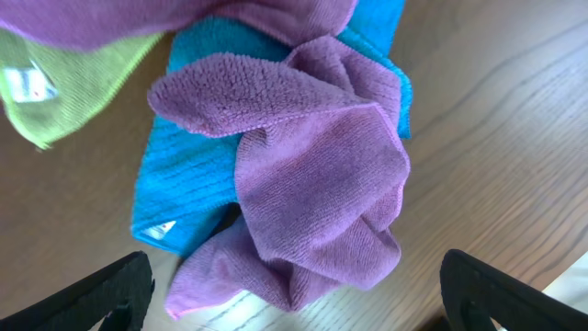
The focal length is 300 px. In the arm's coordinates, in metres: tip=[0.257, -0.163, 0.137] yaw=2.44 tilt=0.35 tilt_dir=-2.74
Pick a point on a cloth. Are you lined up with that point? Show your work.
Cloth: at (310, 106)
Going straight down, the gripper lands at: (266, 199)
Gap right in the image: about 0.020 m
Gap up in the image: about 0.057 m
Image right, in the arm's axes = (cos(yaw), sin(yaw)) = (cos(2.44), sin(2.44)) = (-0.764, 0.645)
Image up, in the arm's axes = (-sin(yaw), cos(yaw)) = (-0.645, -0.764)
Move = gap right * image right + gap up * image up = 0.020 * (-0.764, 0.645) + 0.057 * (-0.645, -0.764) = (-0.052, -0.031) m
Goal = tip + move = (0.257, -0.163) + (-0.052, -0.031) = (0.205, -0.194) m
Length of the move = sqrt((-0.052)^2 + (-0.031)^2) = 0.061 m
Lined up (within 0.02 m)? 0.061 >= 0.02, so no
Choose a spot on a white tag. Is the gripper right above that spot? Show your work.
White tag: at (31, 87)
Going straight down, the gripper lands at: (266, 199)
Gap right in the image: about -0.150 m
Gap up in the image: about 0.071 m
Image right, in the arm's axes = (cos(yaw), sin(yaw)) = (cos(2.44), sin(2.44)) = (-0.764, 0.645)
Image up, in the arm's axes = (-sin(yaw), cos(yaw)) = (-0.645, -0.764)
Move = gap right * image right + gap up * image up = -0.150 * (-0.764, 0.645) + 0.071 * (-0.645, -0.764) = (0.069, -0.151) m
Goal = tip + move = (0.257, -0.163) + (0.069, -0.151) = (0.326, -0.314) m
Length of the move = sqrt(0.069^2 + (-0.151)^2) = 0.166 m
Lined up (within 0.02 m)? 0.166 >= 0.02, so no
